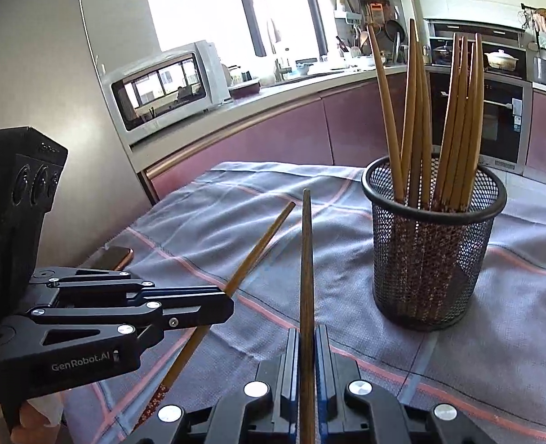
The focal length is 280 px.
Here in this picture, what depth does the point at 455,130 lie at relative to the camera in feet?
0.497

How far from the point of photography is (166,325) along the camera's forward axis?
12.2 cm

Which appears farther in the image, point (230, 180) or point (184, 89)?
point (184, 89)

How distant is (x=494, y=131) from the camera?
1531mm

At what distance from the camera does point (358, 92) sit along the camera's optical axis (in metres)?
1.172

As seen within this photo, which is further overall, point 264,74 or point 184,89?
point 264,74

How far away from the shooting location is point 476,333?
13.8 centimetres

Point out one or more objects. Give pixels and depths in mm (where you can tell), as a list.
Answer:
- black mesh cup [431,249]
- phone [112,256]: 351 mm
- microwave [168,87]: 739 mm

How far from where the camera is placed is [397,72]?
1.417m

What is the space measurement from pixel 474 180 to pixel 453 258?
0.195 ft

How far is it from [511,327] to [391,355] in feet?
0.314

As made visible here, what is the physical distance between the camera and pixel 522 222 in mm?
199

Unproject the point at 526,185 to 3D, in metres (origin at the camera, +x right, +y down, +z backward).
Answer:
(1.820, -0.376, -1.384)

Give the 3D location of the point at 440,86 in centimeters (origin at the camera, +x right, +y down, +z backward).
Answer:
(122.6, -112.2, -166.8)

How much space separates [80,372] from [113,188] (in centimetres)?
47.0

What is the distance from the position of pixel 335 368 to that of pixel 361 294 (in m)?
0.128

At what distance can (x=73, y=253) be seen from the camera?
405 millimetres

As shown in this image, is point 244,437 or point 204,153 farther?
point 204,153
